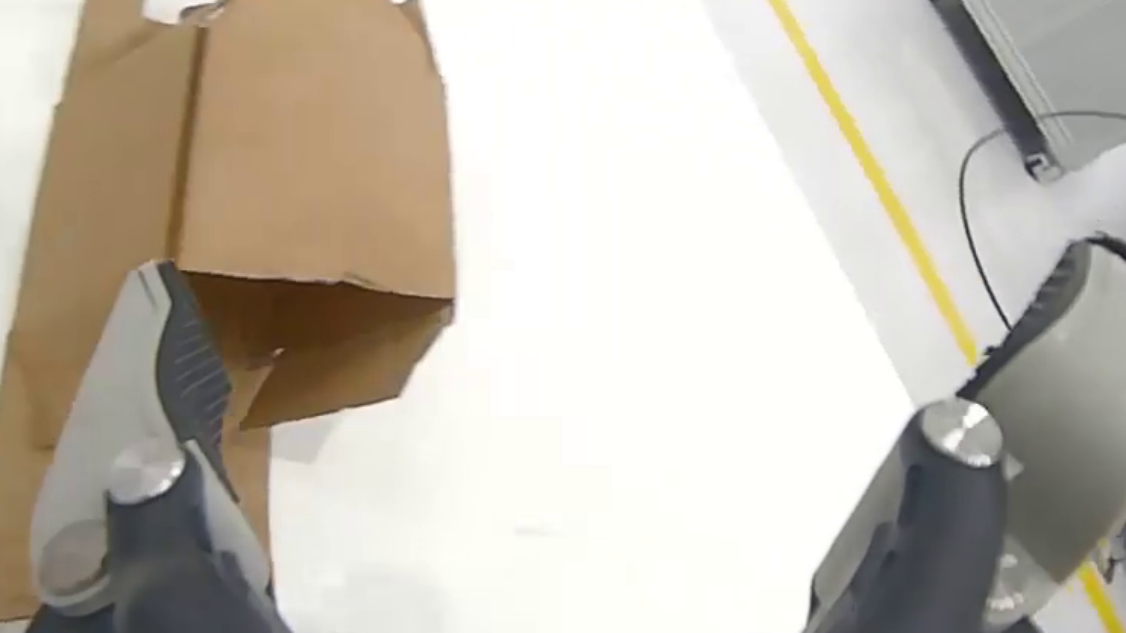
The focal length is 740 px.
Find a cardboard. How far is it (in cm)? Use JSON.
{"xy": [264, 143], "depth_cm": 21.5}
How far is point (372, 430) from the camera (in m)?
0.28
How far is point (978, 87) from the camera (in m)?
2.98
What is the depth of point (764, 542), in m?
0.36
